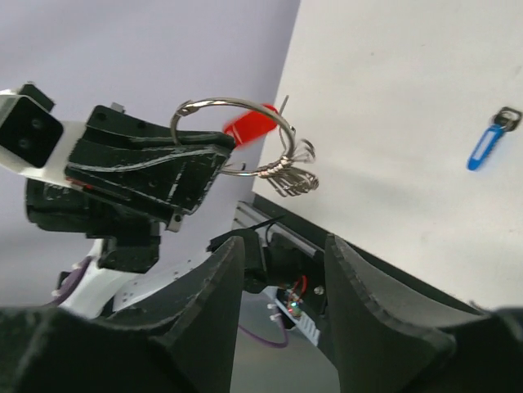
> Suppose the image were accidentally flipped horizontally. Would the red key located at <243, 134> then show up to the right or left of the blue-tagged key located at <506, 120>?
right
> If a robot misplaced the red key located at <243, 134> onto the blue-tagged key located at <506, 120>'s location, which direction in the image fixes it, left or right?
left
